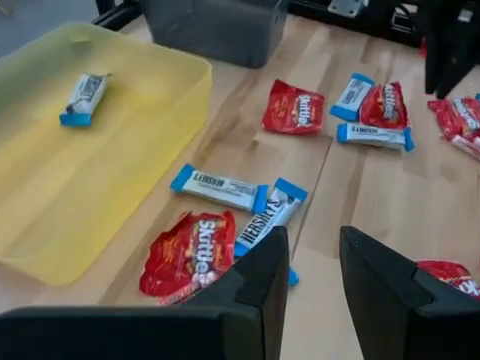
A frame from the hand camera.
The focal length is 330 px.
[INFO] three-part TCP move to the red packet at (195,251): 3.4 in left, then 3.7 in down, then 5.6 in forward
[INFO] L/R offset from the fingertips to the bar at (264,222): 1.2 in left
[INFO] the bar at (264,222) range from camera: 11.8 in
